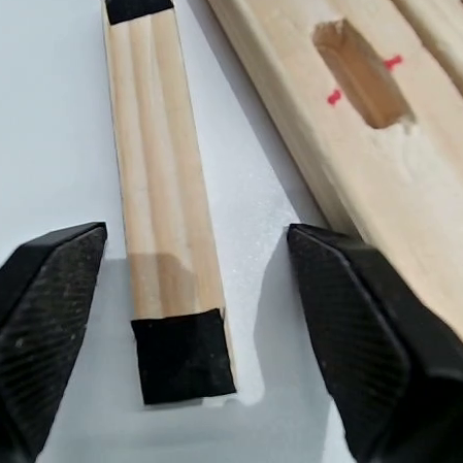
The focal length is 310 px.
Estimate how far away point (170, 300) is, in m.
0.09
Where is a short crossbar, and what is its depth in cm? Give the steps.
Position in the image: (163, 175)
Edges: (121, 192), (204, 179)
Span in pixels = sqrt((204 - 121)^2 + (192 - 179)^2) = 84 px
True span ≈ 2.6 cm
Distance from the camera = focal length * true span / span in pixels = 310 * 2.6 / 84 = 9.6 cm
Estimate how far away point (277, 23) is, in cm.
10.0
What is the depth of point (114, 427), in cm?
8.9
